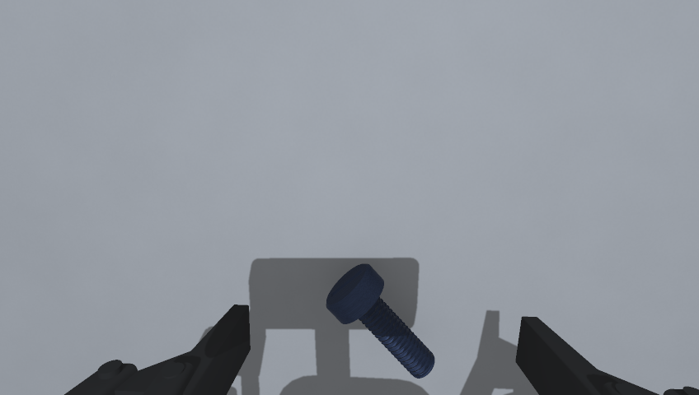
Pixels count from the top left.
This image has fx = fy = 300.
What's the camera's distance to the spot at pixel (287, 248) (cm)? Format: JSON
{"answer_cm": 12.6}
Based on this photo, what's the distance between the bolt at (378, 318) and the spot at pixel (599, 91) (cm)? Format: JSON
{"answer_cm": 11.5}
How far into the scene is the spot at pixel (293, 139), counting from the camera (cm)? Format: JSON
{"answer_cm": 11.7}
